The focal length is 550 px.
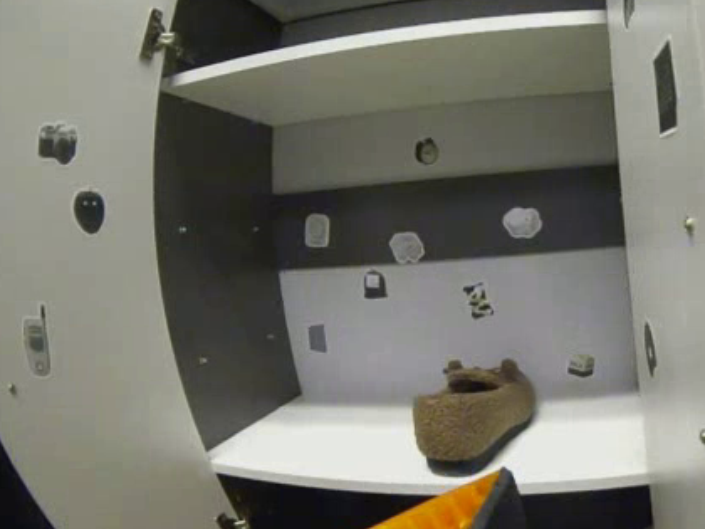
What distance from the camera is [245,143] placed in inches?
31.02

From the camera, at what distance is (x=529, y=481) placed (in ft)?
1.474

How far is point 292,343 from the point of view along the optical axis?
0.873m

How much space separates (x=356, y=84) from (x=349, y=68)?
2.49 inches

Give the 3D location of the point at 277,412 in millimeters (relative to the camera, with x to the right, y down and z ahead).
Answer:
(-132, 242, 788)

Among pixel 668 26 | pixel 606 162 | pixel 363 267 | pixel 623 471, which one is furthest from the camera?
pixel 363 267

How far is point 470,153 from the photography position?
74.5 cm

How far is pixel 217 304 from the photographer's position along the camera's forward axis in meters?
0.707

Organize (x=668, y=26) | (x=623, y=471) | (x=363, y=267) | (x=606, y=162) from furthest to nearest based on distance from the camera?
(x=363, y=267) > (x=606, y=162) > (x=623, y=471) > (x=668, y=26)

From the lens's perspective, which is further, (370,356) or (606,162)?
(370,356)

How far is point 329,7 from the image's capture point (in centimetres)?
76.8

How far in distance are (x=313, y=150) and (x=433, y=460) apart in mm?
543

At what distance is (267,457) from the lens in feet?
1.983

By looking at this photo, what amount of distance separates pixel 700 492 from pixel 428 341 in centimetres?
59.0

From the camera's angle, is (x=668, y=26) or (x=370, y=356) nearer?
(x=668, y=26)

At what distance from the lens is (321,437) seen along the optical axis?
2.164 feet

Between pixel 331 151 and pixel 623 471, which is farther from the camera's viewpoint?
pixel 331 151

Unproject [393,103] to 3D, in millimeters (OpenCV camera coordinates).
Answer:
(47, -255, 742)

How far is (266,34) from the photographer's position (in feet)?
2.584

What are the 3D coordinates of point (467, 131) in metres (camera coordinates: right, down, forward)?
(0.160, -0.217, 0.745)

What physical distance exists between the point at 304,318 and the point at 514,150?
1.435 ft

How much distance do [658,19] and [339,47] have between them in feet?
1.254

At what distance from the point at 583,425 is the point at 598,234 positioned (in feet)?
1.006
